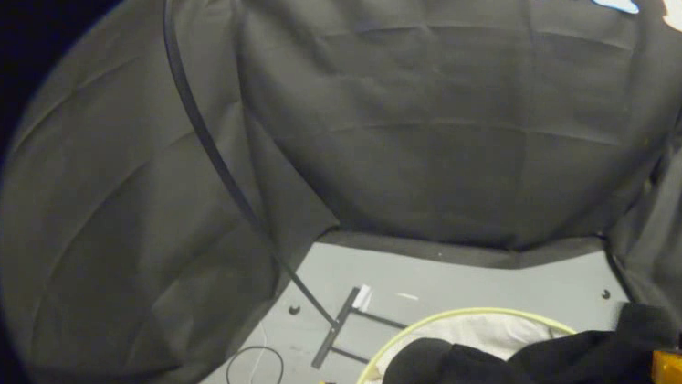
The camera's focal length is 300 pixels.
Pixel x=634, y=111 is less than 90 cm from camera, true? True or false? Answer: true
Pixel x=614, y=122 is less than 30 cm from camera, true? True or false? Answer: false
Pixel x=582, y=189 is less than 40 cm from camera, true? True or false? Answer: false
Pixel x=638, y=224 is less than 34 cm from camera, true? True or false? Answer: false
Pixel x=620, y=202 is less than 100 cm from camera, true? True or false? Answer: true
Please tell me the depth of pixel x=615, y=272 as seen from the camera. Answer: ~572 mm
